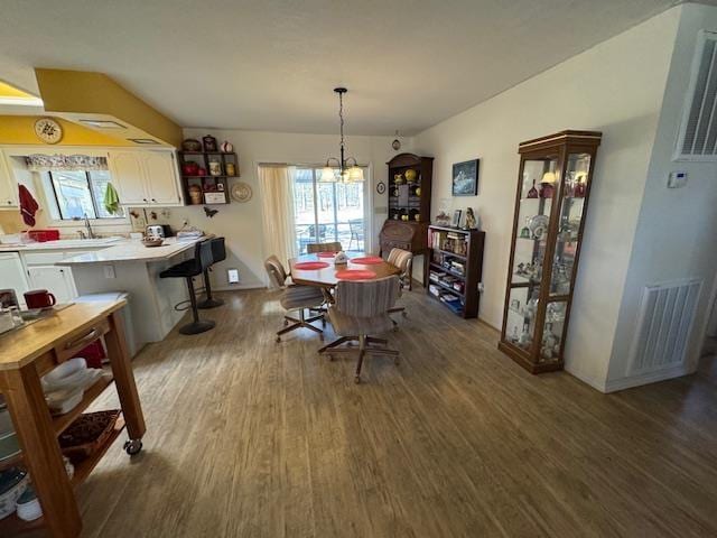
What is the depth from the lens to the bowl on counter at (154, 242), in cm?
342.7
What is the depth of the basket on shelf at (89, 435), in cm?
149.0
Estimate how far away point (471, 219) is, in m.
3.445
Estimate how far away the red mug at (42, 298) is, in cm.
136.6
